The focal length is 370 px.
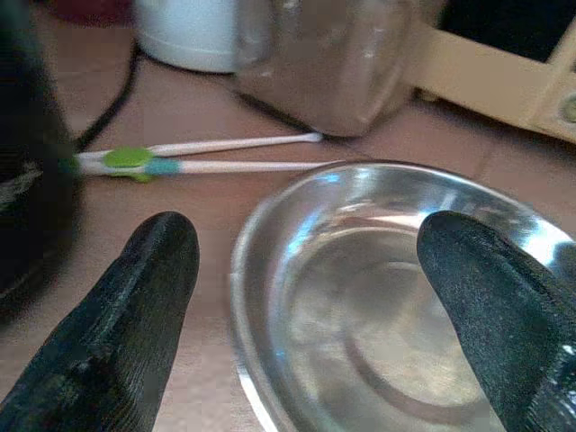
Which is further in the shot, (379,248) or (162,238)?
(379,248)

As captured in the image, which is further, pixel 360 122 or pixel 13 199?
pixel 360 122

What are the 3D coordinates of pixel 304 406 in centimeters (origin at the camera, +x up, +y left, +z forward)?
(-6.9, -0.5, 13.0)

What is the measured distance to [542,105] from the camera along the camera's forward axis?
0.834ft

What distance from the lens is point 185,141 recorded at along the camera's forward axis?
0.768 ft

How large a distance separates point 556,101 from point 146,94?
0.960 feet

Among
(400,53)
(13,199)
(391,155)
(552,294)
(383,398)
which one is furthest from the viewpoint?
(391,155)

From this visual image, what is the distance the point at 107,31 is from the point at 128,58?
2.32 inches

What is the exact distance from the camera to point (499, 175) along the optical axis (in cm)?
25.9

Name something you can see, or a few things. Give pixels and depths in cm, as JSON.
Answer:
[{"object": "bowl", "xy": [379, 287], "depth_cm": 17.1}]

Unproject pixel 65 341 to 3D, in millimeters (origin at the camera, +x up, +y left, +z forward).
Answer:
(-20, 36, 57)

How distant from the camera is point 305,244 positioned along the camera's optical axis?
0.580 ft

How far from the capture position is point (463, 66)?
10.66 inches

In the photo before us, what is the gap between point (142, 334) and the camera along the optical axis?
0.065 metres

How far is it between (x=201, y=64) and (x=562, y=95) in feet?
0.877

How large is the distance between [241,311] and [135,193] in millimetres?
106

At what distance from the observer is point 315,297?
6.42 inches

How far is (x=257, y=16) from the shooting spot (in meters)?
0.225
